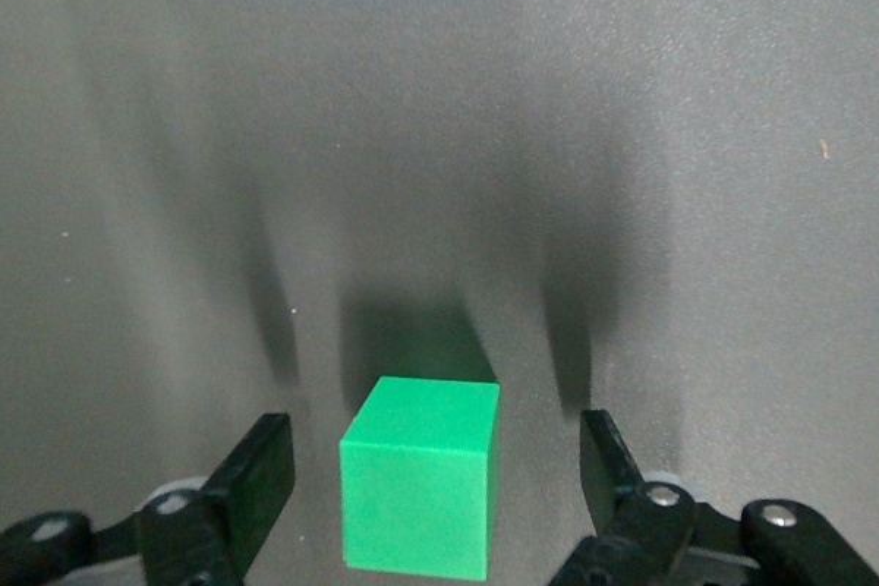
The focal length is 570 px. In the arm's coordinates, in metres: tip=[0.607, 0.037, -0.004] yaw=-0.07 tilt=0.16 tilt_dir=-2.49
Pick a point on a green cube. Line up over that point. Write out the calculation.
Green cube: pixel (419, 470)
Going straight down, the gripper lands at: (437, 455)
Offset right in the picture ≈ 0.002 m
Offset up in the picture ≈ 0.014 m, after correcting for the viewing angle (in raw pixels, the point is below the landing spot)
Picture right, in the arm's axes = (cos(yaw), sin(yaw)) = (cos(-0.07), sin(-0.07)) = (0.998, -0.070)
Picture up, in the arm's axes = (-sin(yaw), cos(yaw)) = (0.070, 0.998)
Move = offset right × picture right + offset up × picture up = 0.002 × (0.998, -0.070) + 0.014 × (0.070, 0.998) = (0.003, 0.014) m
Goal = tip + move = (0.607, 0.037) + (0.003, 0.014) = (0.610, 0.051) m
Length of the move = √(0.003² + 0.014²) = 0.014 m
Lined up already (within 0.02 m)? 0.014 < 0.02, so yes
